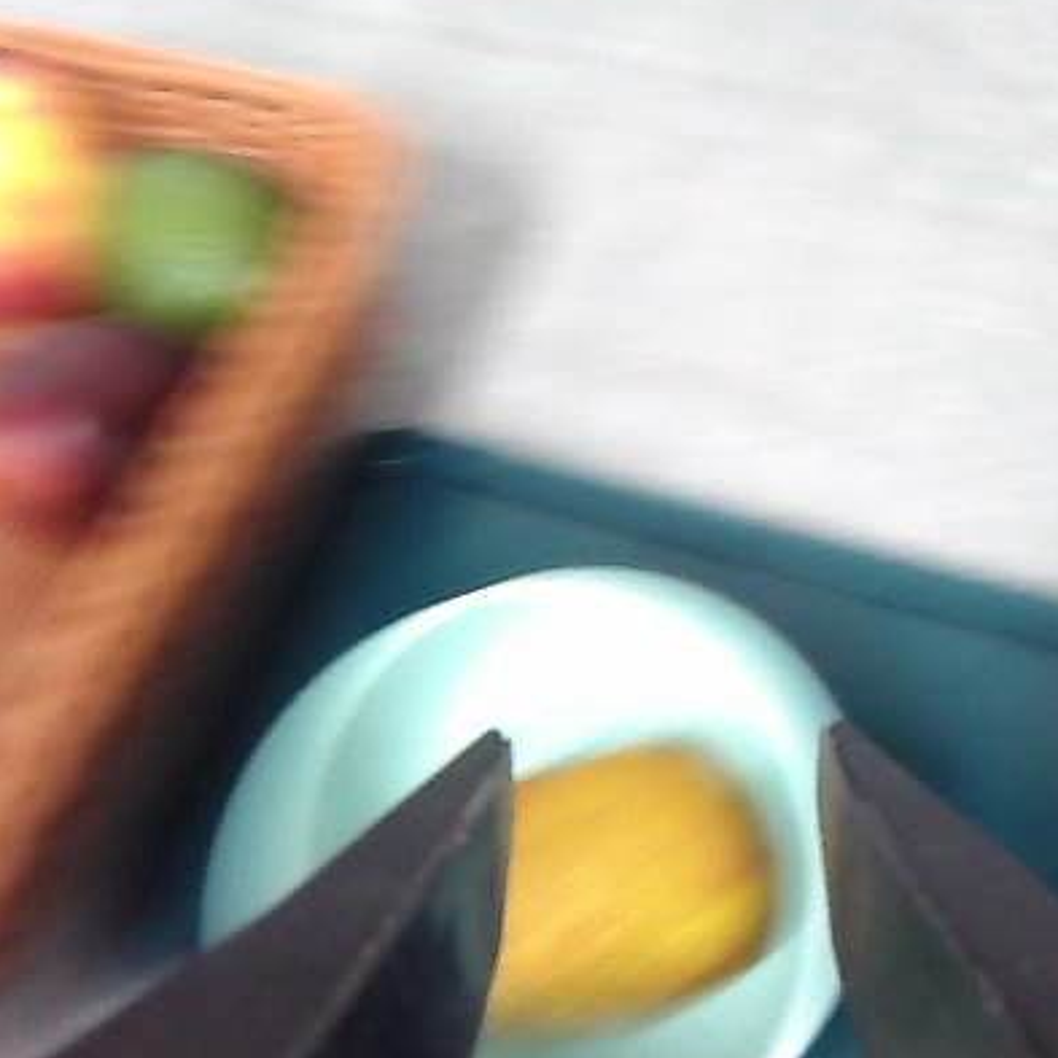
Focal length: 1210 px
- To slide the small oval golden-brown fruit seen at <642, 876> toward the green fruit seen at <192, 235>, which way should I push it, right or left, from the camera's view?
= left
- Dragging the mouse pointer from the small oval golden-brown fruit seen at <642, 876> to the green fruit seen at <192, 235> in this image, which way would it move, left or right?
= left
